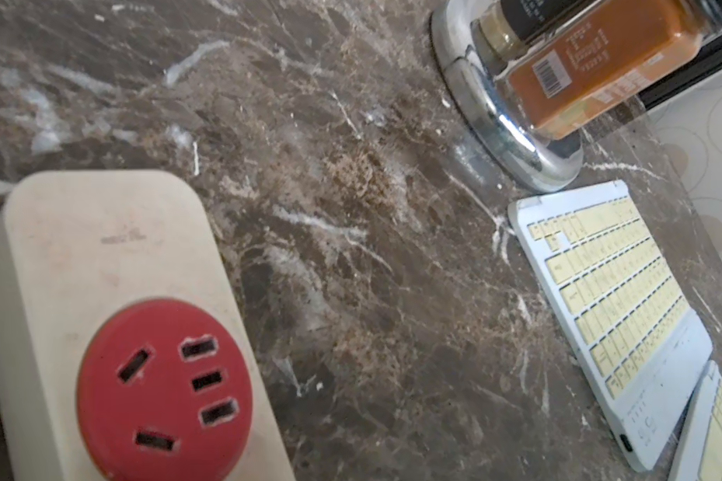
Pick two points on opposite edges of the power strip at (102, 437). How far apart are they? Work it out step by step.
Actual size ~ 5.2 cm
Edges: (10, 457), (269, 402)
Apparent size = sqrt((269 - 10)**2 + (457 - 402)**2) = 265 px
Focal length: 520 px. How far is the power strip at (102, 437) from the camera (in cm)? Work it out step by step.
Distance from the camera = focal length * actual size / apparent size = 520 * 5.2 / 265 = 10.2 cm
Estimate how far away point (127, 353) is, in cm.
10.0
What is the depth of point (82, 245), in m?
0.105
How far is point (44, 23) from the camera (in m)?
0.158
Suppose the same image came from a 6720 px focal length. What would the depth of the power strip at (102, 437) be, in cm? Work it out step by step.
Distance from the camera = focal length * actual size / apparent size = 6720 * 5.2 / 265 = 131.9 cm
